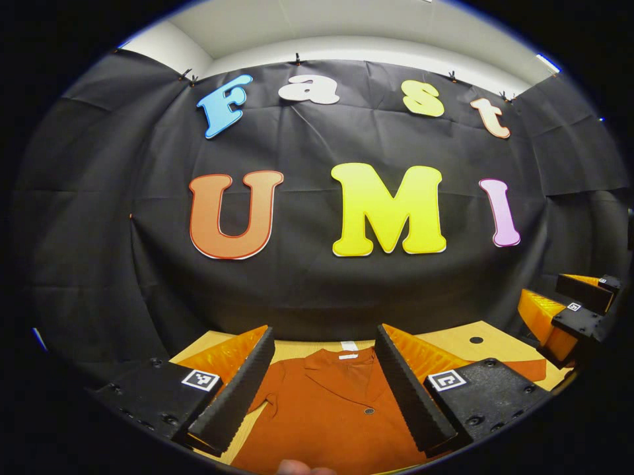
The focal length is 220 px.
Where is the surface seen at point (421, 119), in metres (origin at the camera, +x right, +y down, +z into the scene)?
(0.367, -0.491, 0.585)

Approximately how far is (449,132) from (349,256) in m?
0.640

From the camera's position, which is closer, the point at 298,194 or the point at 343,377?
the point at 343,377

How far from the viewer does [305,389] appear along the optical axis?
375 mm

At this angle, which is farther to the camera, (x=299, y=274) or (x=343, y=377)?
(x=299, y=274)

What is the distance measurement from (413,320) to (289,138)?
2.536 ft

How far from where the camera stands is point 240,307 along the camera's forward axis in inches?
24.20

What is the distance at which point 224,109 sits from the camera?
613 mm

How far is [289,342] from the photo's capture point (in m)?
0.631

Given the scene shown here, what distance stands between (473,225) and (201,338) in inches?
41.28

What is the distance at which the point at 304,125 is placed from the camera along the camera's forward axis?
23.58 inches

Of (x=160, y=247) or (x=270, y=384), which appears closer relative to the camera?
(x=270, y=384)

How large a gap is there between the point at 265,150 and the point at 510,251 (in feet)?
3.191

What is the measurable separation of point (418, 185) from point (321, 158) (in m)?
0.308

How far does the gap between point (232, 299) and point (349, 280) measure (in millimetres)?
372

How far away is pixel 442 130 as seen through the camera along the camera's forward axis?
22.78 inches

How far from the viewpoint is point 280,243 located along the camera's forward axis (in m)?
0.592

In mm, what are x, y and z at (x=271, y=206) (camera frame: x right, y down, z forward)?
(-133, -102, 602)

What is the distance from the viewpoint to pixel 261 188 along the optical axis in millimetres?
608

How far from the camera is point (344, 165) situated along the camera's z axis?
1.921 feet

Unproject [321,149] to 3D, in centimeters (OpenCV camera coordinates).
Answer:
(1.2, -30.7, 59.6)
